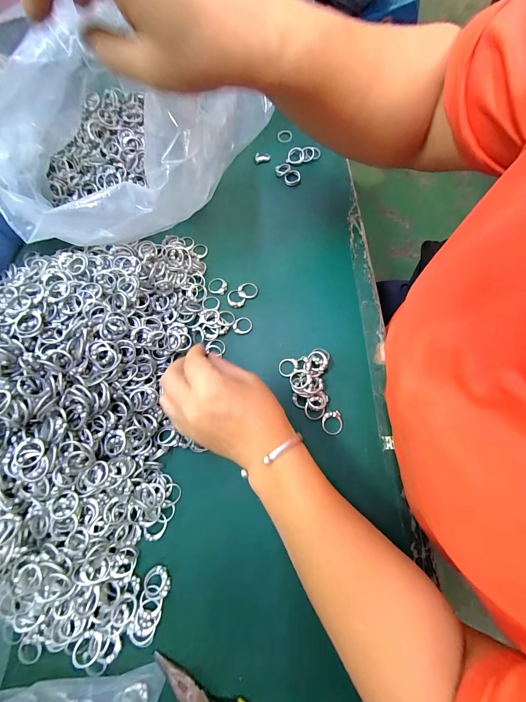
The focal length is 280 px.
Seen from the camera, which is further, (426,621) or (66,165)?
(66,165)

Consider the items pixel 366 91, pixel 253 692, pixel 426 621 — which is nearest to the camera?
pixel 426 621

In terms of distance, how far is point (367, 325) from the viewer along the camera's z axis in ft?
1.025

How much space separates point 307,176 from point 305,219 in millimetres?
65

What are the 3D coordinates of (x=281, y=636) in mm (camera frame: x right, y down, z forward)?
(21, 286, 285)

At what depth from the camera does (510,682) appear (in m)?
0.134

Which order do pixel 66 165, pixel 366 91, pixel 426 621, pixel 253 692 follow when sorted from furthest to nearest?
1. pixel 66 165
2. pixel 253 692
3. pixel 366 91
4. pixel 426 621

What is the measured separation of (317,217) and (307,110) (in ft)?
0.538

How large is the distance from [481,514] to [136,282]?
0.347 m

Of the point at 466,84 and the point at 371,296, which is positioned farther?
the point at 371,296

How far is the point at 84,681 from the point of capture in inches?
9.72

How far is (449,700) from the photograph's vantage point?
14.5 centimetres

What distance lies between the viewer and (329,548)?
0.622 feet

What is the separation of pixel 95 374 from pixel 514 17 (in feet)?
1.302

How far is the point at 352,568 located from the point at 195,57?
32.0 centimetres

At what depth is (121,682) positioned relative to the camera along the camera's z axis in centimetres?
24.7

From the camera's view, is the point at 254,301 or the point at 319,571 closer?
the point at 319,571

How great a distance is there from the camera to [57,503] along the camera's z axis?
24.2cm

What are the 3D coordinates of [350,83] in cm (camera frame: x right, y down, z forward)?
(6.1, -18.3, 18.2)

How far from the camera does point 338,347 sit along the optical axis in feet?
1.015

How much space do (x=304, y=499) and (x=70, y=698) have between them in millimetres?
265

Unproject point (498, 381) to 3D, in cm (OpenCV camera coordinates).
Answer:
(14.7, 1.8, 16.5)

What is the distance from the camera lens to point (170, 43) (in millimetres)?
146
